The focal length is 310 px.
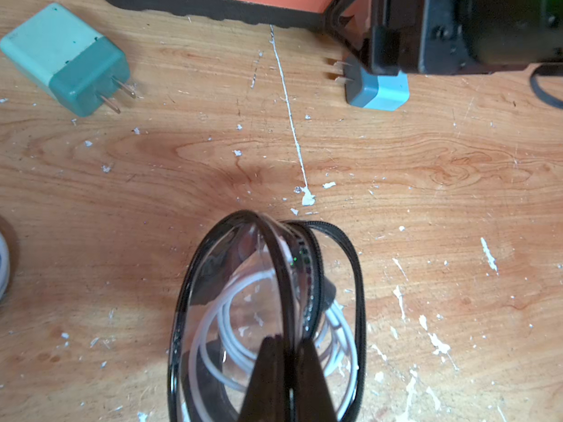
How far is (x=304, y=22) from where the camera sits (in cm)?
23.1

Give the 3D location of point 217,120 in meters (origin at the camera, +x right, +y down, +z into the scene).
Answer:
(-0.044, -0.060, 0.212)

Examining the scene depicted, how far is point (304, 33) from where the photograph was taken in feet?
0.808

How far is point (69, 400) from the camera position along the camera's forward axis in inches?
6.53

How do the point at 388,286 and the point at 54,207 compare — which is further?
the point at 388,286

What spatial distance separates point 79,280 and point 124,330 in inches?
1.39

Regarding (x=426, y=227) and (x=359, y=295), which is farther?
(x=426, y=227)

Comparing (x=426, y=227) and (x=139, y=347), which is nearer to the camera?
(x=139, y=347)

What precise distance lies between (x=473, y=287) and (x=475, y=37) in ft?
0.636

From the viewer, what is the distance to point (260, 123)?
0.221m

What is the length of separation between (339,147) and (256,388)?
0.622 feet

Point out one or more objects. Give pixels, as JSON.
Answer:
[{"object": "pouch", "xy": [226, 267]}, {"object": "cable", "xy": [224, 319]}]

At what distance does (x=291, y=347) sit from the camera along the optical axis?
8.9cm

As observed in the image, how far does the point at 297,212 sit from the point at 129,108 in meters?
0.128

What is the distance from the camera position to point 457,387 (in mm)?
233

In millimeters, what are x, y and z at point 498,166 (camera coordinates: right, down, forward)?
(213, -41, 288)

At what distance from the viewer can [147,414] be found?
0.572 ft

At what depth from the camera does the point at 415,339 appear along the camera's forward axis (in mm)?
229
